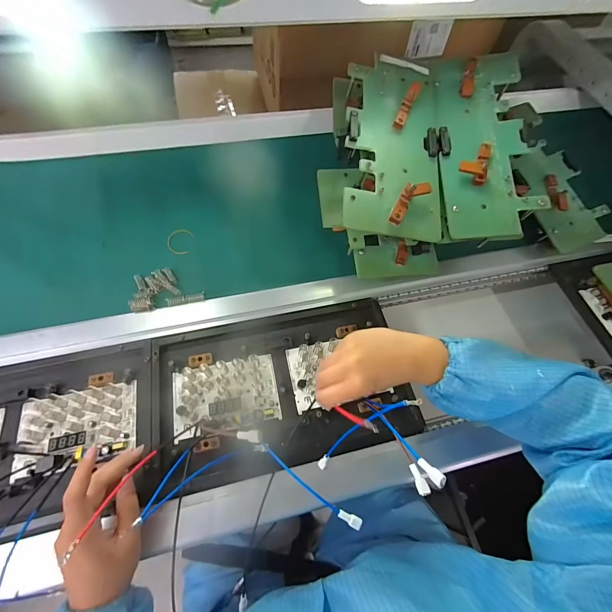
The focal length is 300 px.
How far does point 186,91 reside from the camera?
94.9 centimetres

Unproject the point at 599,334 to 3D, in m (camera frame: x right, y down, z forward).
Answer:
(0.473, 0.046, 0.479)

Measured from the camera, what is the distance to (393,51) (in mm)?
731

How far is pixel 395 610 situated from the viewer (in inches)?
8.92

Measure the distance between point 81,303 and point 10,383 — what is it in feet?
0.426

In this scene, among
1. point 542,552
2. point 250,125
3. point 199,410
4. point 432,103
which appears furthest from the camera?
point 250,125

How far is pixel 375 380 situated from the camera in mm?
298

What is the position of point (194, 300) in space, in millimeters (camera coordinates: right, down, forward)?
(-171, -9, 454)

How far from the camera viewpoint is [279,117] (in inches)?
21.18

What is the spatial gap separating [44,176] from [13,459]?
437 millimetres

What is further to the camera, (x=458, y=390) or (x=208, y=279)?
(x=208, y=279)

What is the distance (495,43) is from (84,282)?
1.067 m

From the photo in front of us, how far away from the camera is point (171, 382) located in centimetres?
40.4

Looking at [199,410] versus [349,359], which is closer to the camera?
[349,359]

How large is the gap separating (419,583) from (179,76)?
1.309 m

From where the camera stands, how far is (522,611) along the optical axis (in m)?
0.197

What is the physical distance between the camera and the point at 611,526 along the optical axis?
0.215 m

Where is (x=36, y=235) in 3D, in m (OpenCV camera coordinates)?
(-0.416, -0.109, 0.458)

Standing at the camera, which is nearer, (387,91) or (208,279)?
(387,91)

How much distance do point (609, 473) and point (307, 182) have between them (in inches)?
21.35

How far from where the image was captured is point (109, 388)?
0.388 metres

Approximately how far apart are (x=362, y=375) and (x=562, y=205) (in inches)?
19.30

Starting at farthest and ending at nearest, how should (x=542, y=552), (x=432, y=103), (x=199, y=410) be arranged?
(x=432, y=103), (x=199, y=410), (x=542, y=552)
